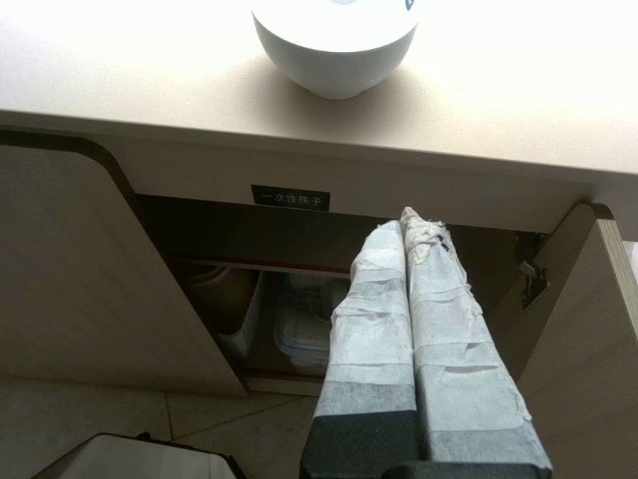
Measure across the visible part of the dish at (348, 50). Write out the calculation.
Physical size ≈ 9.5 cm
Endpoints: (264, 50), (408, 50)
Apparent size = 408 − 264 = 144 px
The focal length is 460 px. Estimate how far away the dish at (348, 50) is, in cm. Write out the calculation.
Distance = focal length × physical size ÷ apparent size = 460 × 9.5 ÷ 144 = 30.3 cm
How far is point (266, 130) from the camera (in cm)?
32.5
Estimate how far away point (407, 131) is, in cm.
33.3
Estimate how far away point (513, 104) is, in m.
0.351
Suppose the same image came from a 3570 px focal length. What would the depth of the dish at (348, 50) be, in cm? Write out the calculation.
Distance = focal length × physical size ÷ apparent size = 3570 × 9.5 ÷ 144 = 235.5 cm
